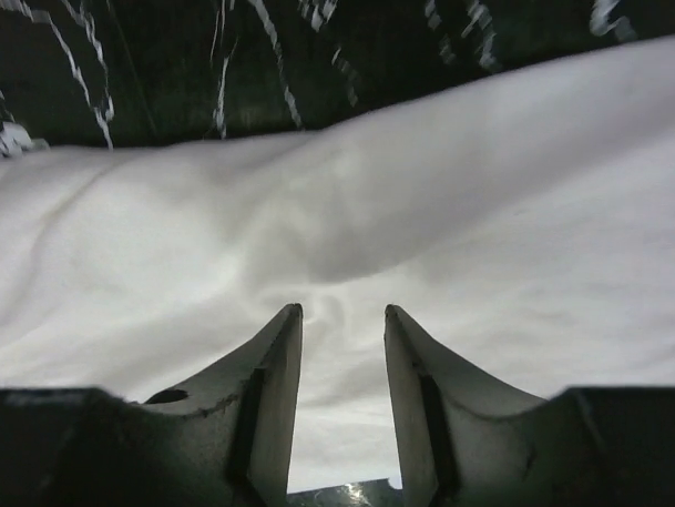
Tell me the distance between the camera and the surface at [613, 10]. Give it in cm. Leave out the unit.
13.3

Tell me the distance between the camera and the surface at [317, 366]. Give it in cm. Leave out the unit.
19.2

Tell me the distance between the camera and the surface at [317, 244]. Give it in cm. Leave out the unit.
17.4

